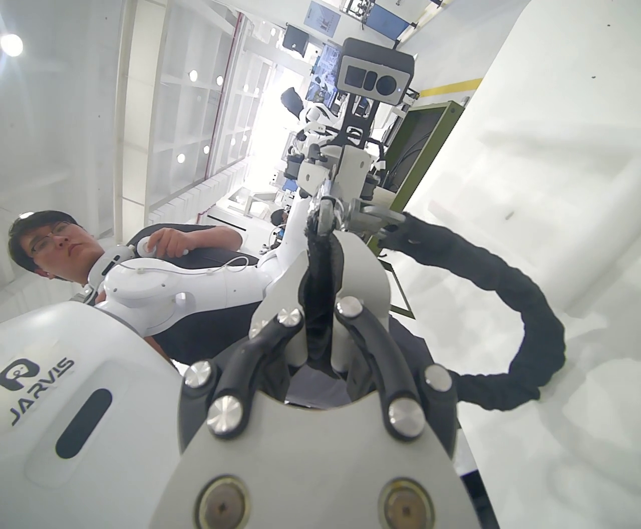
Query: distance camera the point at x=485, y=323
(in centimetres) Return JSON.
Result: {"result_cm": 29.3}
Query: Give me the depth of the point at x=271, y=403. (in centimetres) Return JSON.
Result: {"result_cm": 6.2}
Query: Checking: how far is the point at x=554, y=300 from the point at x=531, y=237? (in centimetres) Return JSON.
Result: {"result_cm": 8.0}
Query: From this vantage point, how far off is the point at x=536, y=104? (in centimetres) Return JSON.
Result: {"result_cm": 32.0}
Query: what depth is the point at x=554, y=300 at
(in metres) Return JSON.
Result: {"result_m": 0.211}
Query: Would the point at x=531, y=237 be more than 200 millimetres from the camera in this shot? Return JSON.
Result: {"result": true}
